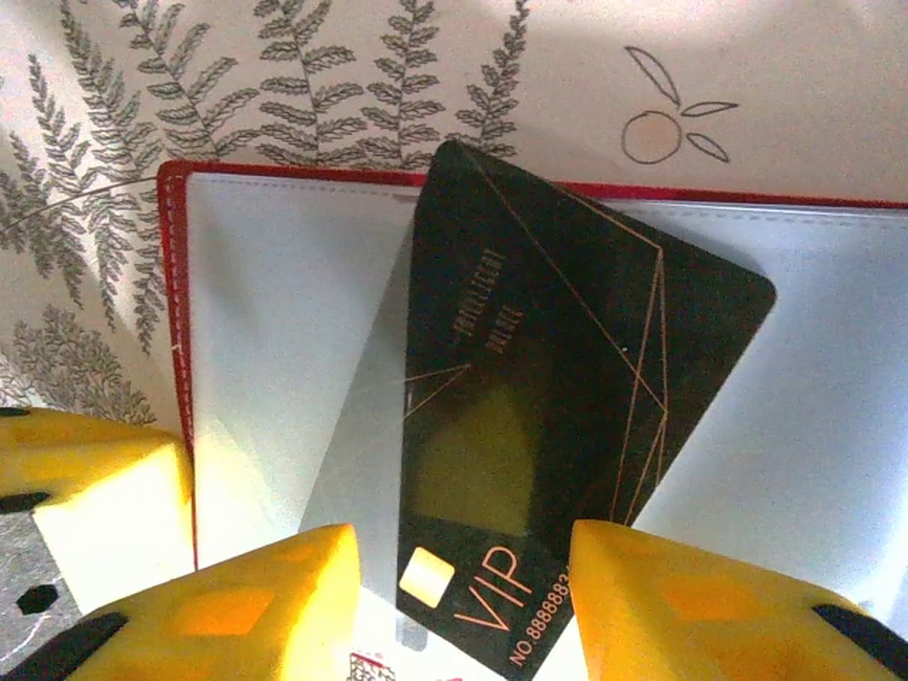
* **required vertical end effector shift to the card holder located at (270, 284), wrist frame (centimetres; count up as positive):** 3.6
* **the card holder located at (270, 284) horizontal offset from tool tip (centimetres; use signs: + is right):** -3.8
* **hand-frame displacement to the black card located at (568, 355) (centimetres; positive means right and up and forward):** (1.6, 3.3, 0.8)
